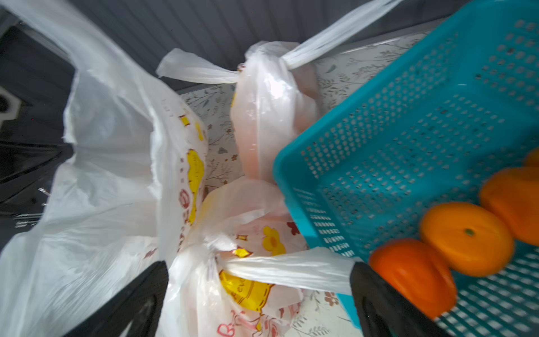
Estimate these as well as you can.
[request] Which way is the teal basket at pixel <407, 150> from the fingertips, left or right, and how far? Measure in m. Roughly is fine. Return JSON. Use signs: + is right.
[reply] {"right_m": 0.23}
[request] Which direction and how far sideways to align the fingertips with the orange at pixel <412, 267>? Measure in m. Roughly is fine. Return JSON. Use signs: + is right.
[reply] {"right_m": 0.16}
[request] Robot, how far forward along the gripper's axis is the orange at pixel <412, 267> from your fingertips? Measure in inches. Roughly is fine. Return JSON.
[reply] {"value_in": 3}
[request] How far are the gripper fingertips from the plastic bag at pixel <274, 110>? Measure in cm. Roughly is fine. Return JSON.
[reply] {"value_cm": 22}
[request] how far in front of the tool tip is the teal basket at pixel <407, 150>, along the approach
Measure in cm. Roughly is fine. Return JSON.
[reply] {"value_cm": 22}
